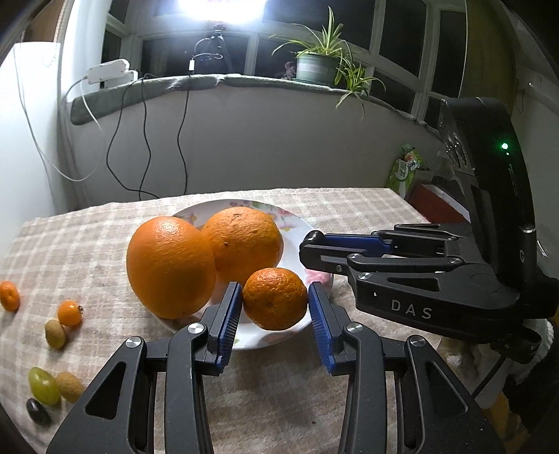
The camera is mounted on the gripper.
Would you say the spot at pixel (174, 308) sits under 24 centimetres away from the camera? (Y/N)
Y
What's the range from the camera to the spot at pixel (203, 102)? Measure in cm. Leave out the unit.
44.2
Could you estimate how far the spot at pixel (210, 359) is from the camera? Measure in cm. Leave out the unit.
6.6
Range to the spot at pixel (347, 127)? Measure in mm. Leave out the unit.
622
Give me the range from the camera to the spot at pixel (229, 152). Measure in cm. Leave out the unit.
55.7
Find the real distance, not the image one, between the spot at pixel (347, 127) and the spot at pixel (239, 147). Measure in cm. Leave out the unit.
36.2
